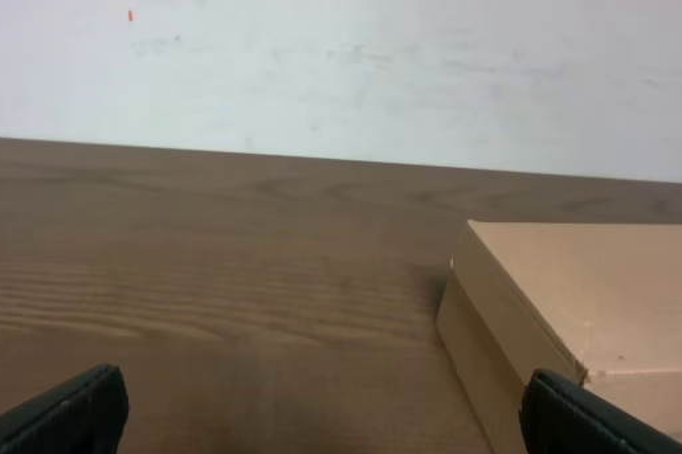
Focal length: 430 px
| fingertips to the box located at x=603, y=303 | 7.8 inches. |
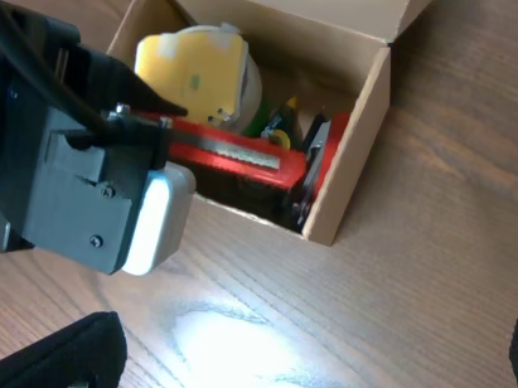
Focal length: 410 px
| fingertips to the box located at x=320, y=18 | 9.0 inches. |
